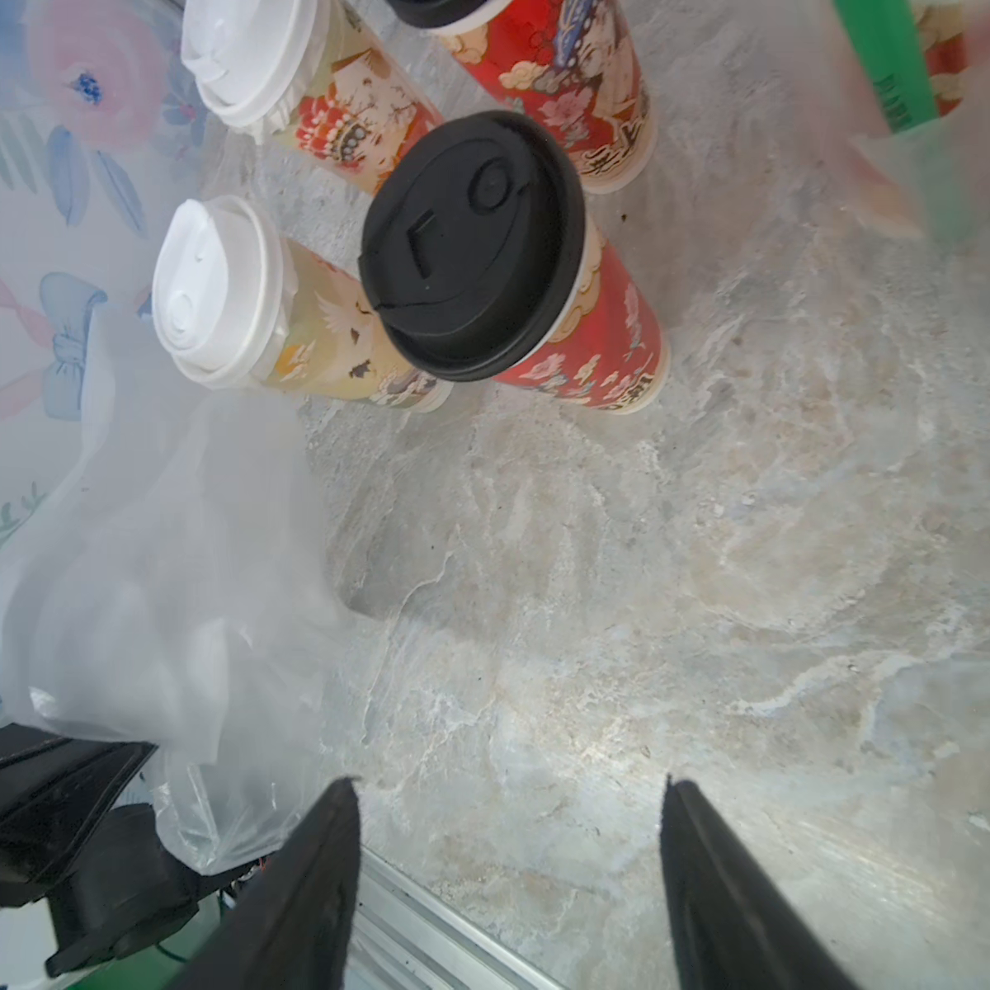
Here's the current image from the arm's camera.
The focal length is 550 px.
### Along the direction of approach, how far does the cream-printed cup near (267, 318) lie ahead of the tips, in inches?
8.3

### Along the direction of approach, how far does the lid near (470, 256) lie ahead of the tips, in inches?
5.5

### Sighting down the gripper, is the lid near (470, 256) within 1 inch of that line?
no

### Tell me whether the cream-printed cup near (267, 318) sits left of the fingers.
yes

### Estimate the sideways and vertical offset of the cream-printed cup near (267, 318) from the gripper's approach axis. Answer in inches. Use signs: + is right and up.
(-4.9, 1.6)

